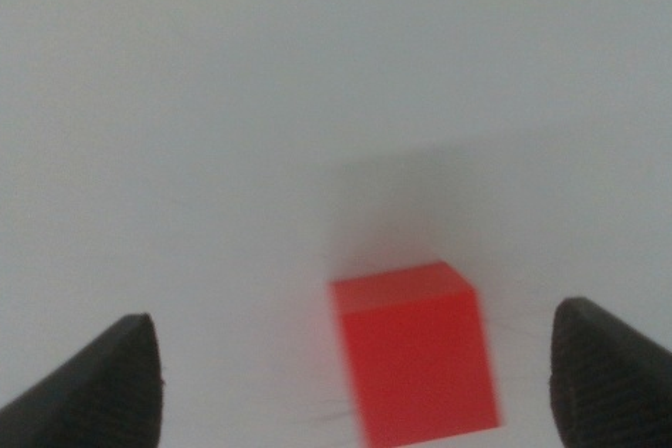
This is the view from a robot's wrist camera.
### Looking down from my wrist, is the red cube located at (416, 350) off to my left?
No

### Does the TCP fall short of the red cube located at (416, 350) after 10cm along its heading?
No

